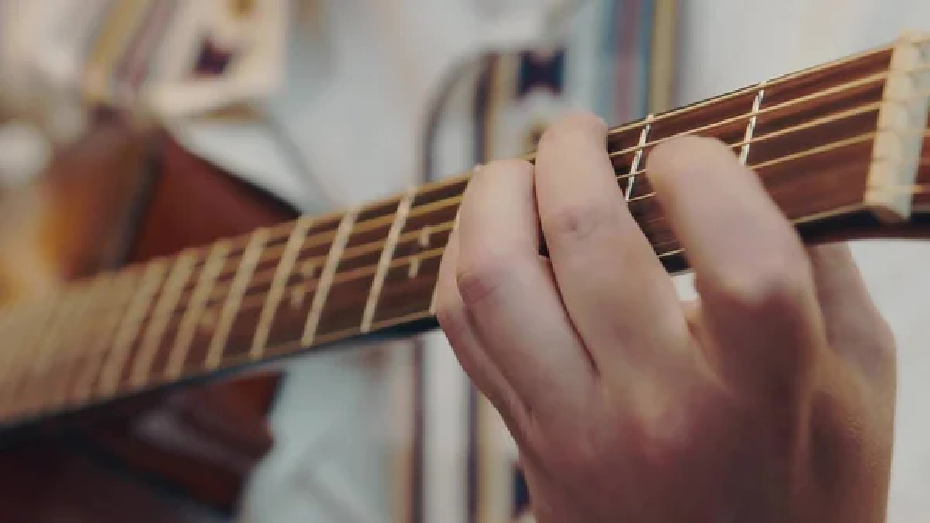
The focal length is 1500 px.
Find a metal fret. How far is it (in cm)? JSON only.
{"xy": [279, 284], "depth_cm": 47.4}
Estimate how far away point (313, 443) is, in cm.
59.0
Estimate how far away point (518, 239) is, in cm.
34.7
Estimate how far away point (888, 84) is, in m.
0.322
